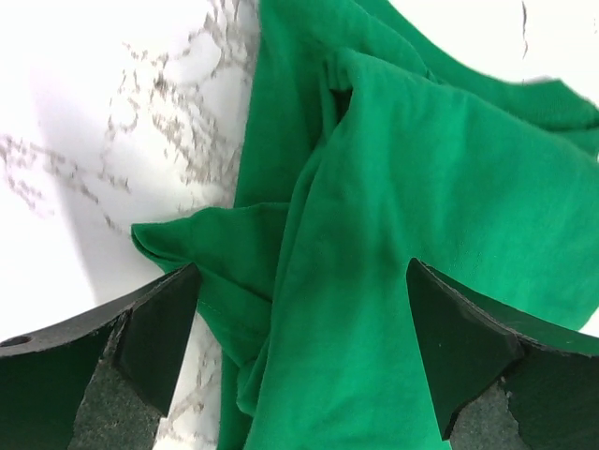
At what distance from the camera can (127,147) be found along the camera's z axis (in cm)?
13.8

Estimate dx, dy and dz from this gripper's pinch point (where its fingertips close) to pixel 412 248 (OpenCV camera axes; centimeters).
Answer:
(4.5, -1.0, 0.0)

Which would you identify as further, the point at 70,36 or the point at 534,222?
the point at 534,222

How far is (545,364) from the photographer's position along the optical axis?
6.4cm

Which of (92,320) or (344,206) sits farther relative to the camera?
(344,206)

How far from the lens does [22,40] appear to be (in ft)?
0.398

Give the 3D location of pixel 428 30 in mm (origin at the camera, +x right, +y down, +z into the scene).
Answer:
(58, -92, 171)

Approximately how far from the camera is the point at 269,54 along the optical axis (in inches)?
5.73

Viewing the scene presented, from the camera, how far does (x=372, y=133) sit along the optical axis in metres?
0.136

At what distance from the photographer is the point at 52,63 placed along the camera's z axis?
0.125 metres

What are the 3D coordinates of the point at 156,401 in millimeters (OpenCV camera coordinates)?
(-44, 53, 109)

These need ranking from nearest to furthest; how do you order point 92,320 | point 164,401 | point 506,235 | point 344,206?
point 92,320 < point 164,401 < point 344,206 < point 506,235

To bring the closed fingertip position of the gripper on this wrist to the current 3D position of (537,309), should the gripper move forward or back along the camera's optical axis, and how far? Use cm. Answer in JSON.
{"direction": "forward", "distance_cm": 2.8}

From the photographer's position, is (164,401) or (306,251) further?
(306,251)

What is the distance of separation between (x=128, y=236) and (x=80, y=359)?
7.8 cm

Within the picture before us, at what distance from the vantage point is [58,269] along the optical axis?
0.137m

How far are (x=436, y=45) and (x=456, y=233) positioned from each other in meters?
0.092

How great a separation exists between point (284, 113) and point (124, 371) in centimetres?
10.8

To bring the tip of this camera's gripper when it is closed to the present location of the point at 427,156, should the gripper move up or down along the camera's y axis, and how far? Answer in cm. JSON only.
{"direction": "up", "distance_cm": 4.6}

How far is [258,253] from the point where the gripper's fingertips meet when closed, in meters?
0.019

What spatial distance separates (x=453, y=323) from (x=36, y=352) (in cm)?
9.8

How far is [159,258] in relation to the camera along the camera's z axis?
0.145 metres

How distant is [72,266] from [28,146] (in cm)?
4.6

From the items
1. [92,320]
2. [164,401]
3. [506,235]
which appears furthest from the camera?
[506,235]

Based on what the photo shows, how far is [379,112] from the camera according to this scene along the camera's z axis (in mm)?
136

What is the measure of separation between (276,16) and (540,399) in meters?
0.148

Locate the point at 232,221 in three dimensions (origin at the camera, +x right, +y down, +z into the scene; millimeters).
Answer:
(-29, -2, 149)
